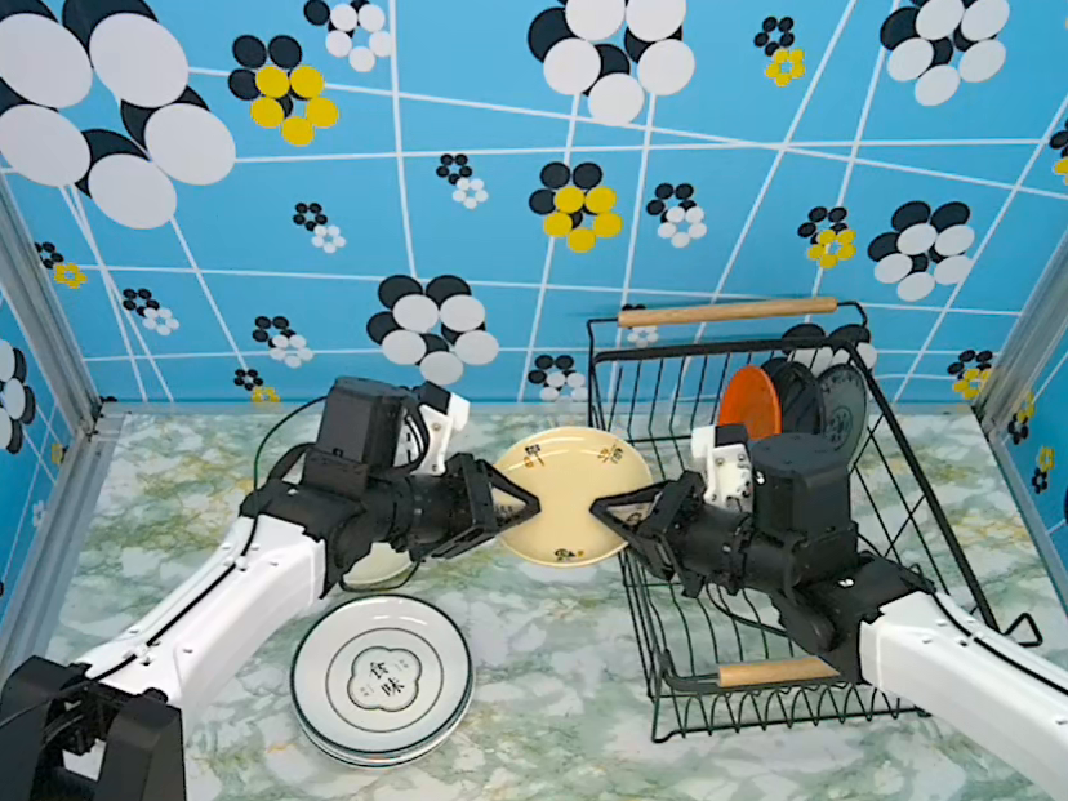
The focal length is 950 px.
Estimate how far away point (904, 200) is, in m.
1.041
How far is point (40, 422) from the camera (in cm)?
117.1
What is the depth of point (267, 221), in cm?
105.7
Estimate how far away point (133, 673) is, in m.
0.497
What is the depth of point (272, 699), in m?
0.972
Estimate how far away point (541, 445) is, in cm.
87.7
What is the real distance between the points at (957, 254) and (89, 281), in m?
1.009
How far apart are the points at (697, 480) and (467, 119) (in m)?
0.469
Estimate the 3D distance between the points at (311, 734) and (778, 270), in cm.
74.2
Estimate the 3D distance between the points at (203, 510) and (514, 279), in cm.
46.2
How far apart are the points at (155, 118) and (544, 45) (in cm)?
39.8
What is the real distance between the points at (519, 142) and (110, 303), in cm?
53.1
